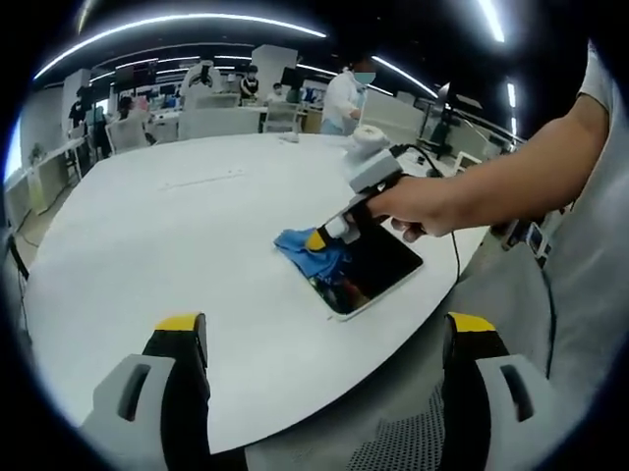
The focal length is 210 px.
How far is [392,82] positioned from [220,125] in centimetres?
570.1

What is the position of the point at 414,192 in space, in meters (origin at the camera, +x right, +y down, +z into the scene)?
(0.101, -0.045, 0.211)

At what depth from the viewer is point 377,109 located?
1040 mm

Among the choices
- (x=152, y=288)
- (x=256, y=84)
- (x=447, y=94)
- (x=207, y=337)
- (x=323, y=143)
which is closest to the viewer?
(x=207, y=337)

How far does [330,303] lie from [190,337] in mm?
228

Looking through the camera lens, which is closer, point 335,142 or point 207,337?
point 207,337

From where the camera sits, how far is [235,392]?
163mm

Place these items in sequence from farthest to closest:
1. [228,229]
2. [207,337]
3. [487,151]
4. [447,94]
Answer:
[487,151]
[447,94]
[228,229]
[207,337]

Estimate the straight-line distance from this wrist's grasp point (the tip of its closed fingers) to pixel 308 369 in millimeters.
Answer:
135

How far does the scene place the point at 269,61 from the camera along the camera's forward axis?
4302 millimetres

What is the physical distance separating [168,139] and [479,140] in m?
6.805

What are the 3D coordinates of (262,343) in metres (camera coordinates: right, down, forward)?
(-0.072, 0.134, 0.220)

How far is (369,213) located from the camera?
24.4 cm

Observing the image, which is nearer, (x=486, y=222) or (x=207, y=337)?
(x=486, y=222)

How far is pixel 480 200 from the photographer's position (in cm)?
16.8

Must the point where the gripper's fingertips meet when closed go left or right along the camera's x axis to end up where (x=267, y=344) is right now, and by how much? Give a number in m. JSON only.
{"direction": "left", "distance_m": 0.064}

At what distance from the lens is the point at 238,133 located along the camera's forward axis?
1.099m

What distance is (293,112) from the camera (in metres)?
2.957

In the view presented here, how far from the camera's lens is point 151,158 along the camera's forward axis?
66.4 centimetres

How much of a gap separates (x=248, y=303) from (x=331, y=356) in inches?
5.19

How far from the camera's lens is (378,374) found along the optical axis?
21.5 cm

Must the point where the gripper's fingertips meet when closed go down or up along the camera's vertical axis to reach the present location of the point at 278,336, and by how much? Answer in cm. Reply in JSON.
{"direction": "down", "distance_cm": 7.8}

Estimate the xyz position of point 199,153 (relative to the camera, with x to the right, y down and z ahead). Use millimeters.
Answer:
(-529, -343, 733)

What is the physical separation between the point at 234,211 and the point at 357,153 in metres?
0.310

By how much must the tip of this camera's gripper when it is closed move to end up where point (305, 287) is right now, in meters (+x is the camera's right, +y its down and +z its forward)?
(-0.023, 0.030, 0.181)

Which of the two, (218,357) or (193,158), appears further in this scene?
(193,158)

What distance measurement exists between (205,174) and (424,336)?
2.302 feet
